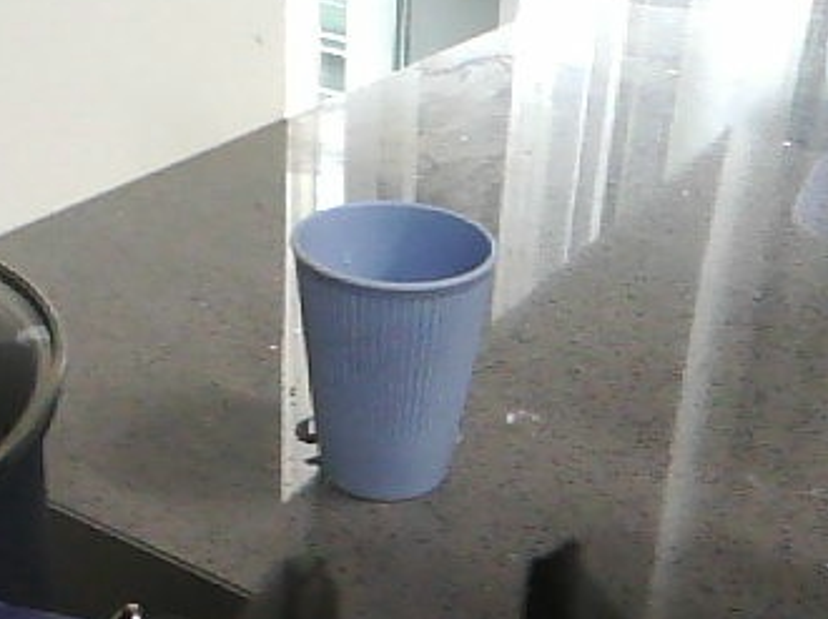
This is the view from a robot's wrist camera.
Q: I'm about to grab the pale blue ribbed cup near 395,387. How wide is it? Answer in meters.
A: 0.071 m
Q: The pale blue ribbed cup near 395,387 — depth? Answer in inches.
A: 19.1 in
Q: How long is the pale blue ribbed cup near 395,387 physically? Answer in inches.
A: 4.9 in
